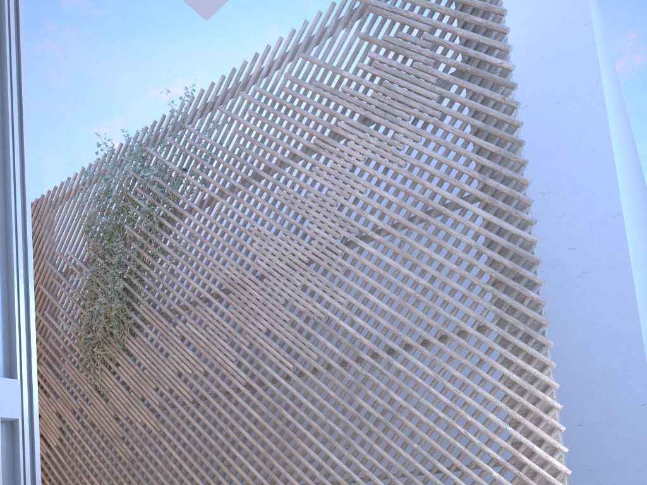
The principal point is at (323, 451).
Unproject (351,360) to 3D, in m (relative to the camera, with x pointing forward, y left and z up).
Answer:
(3.30, -0.18, 0.58)

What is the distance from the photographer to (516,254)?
2889 millimetres

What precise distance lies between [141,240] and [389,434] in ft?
8.72

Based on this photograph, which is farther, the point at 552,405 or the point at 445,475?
the point at 445,475

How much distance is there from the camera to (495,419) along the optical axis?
282cm

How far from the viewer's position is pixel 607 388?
11.3ft

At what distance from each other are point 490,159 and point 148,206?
2.85m

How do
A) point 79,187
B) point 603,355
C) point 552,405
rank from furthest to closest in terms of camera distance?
point 79,187 → point 603,355 → point 552,405

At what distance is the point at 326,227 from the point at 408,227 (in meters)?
0.58

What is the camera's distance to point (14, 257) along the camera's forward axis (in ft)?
7.26

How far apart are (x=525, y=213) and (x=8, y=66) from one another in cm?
259

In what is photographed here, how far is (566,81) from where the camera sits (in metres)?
3.63

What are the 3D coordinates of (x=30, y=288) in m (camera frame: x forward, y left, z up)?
(2.25, 1.27, 0.70)

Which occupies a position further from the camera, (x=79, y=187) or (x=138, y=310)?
(x=79, y=187)

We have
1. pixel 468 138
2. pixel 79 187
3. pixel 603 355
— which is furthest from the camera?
pixel 79 187

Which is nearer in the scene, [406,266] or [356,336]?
[356,336]

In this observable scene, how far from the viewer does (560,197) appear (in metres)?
3.64

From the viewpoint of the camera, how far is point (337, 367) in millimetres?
3345

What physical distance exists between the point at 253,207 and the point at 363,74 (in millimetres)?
1103

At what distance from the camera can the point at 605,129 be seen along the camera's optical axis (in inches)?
137

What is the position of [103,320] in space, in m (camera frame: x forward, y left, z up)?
(4.33, 1.83, 1.09)

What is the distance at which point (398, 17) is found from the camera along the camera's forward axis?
10.6ft

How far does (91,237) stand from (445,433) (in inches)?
154
